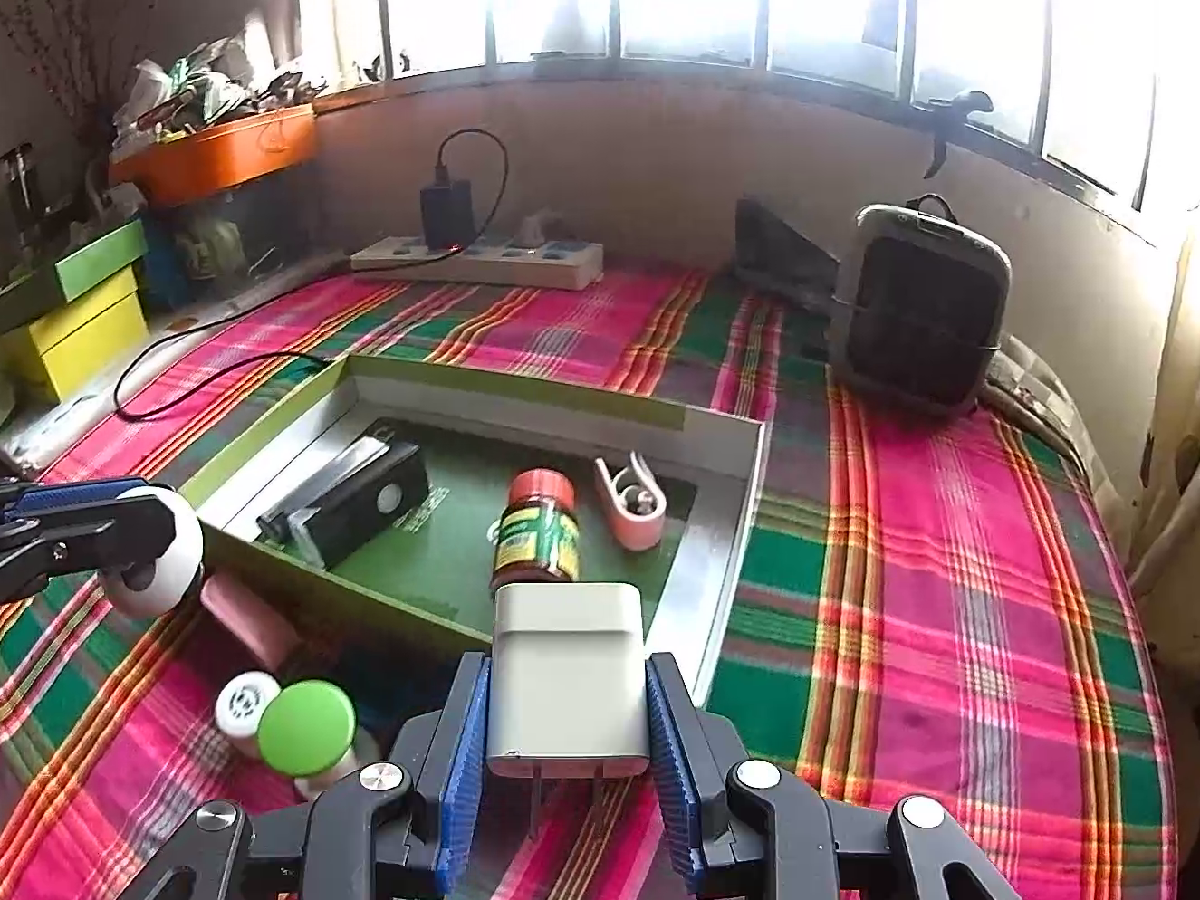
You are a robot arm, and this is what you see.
- Which horizontal direction in the camera image points from the white plug adapter toward the pink block located at 249,619: right or left?
= left
- Lowering the maximum range of a depth filter until one of the pink block located at 249,619 or the white plug adapter is dropped, which goes first?
= the pink block
- If the white plug adapter slid steadily leftward across the picture while the pink block located at 249,619 stayed put, would their side-to-side gap shrink at first?
= yes
- If the two were slid sideways, each keeping its distance from the camera, until they overlapped in the picture, which of the pink block located at 249,619 or the white plug adapter would be on top?
= the white plug adapter
- To fix the centring error on the plaid cloth located at 974,556, should the camera be rotated left or right?
= right
